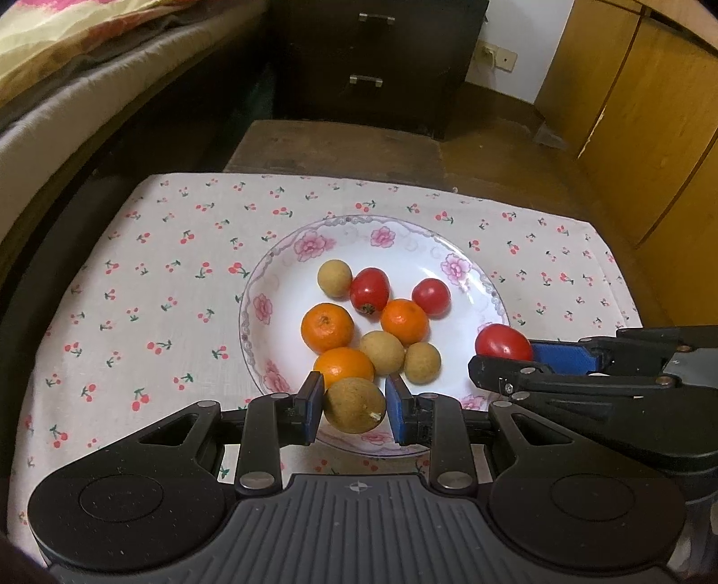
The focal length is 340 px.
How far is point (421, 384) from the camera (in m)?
0.22
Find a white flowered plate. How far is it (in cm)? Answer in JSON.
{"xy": [282, 289], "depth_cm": 23.8}
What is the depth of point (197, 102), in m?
0.44
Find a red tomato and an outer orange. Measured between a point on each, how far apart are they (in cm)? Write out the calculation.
Red tomato: at (432, 294), depth ~ 24.0 cm
Outer orange: at (402, 317), depth ~ 22.3 cm
Gap in the image plane ~ 2.9 cm
Depth gap = 24.0 - 22.3 = 1.7 cm
Total distance = sqrt(gap in the image plane**2 + depth gap**2) = sqrt(2.9**2 + 1.7**2) = 3.4 cm
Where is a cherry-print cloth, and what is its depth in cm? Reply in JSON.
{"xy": [140, 339], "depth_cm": 21.2}
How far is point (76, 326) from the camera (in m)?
0.20
